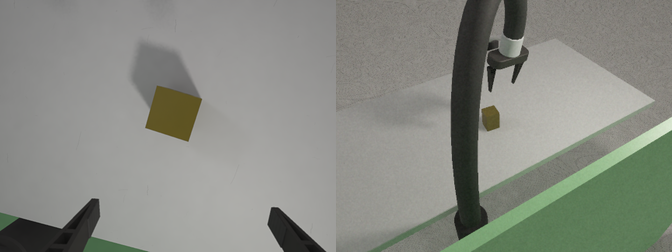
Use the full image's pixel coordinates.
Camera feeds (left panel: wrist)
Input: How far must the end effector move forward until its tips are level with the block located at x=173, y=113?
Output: Approximately 122 mm.
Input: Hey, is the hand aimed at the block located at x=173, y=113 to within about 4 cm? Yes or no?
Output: yes
